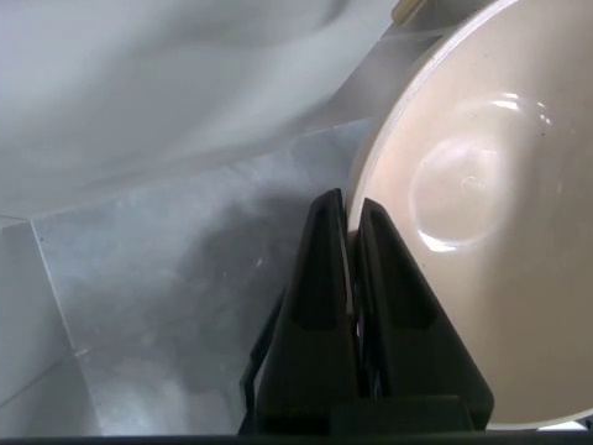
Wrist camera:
How much greater is the camera distance to the surface at (236,370) than to the surface at (16,226)?
A: 5.5 centimetres B: 11.7 centimetres
B
How much distance lies between the surface at (110,296) and the surface at (147,202), point to point?
A: 17.1 centimetres B: 8.4 centimetres
A
Could you work out the distance between the surface at (229,219) and the surface at (90,411)?
A: 39.2 centimetres B: 20.2 centimetres
A
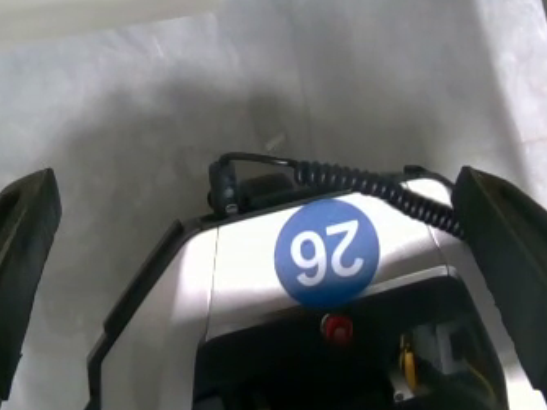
How much greater is the camera distance to the surface at (409,51) than to the surface at (170,361)?
A: 28.8 centimetres B: 15.1 centimetres C: 8.0 centimetres
A
How much distance lies between the surface at (115,263) and the surface at (4,149), point to point?
A: 19.4 centimetres B: 4.7 centimetres C: 9.6 centimetres D: 2.3 centimetres
A
Could you work out the distance between the surface at (191,379) and the surface at (345,317)?
A: 31.9 centimetres B: 14.7 centimetres C: 3.1 centimetres D: 6.8 centimetres
B
